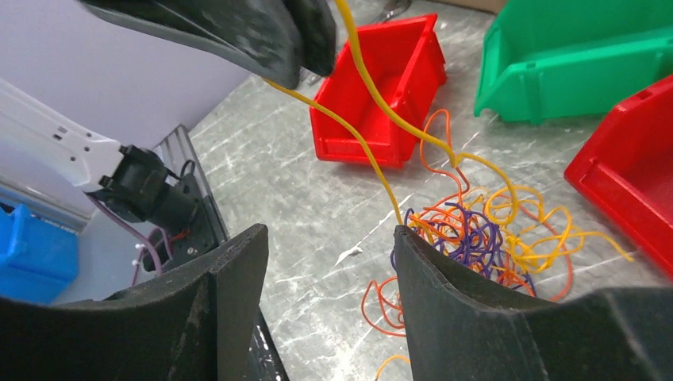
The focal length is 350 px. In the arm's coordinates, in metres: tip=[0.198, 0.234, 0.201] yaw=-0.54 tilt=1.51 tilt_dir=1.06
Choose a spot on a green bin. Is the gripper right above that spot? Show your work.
Green bin: pixel (571, 63)
Where the gripper would land: (445, 332)
Gap right in the picture ≈ 0.153 m
Gap up in the picture ≈ 0.169 m
Picture right, in the arm's axes = (cos(yaw), sin(yaw)) = (cos(-0.54), sin(-0.54)) = (0.858, -0.514)
Picture up, in the arm's axes = (-sin(yaw), cos(yaw)) = (0.514, 0.858)
Move = gap right × picture right + gap up × picture up = 0.153 × (0.858, -0.514) + 0.169 × (0.514, 0.858) = (0.218, 0.066) m
Goal = tip + move = (0.198, 0.234) + (0.218, 0.066) = (0.416, 0.300) m
Length of the move = √(0.218² + 0.066²) = 0.228 m
Lined up (within 0.02 m)? 0.228 ≥ 0.02, so no
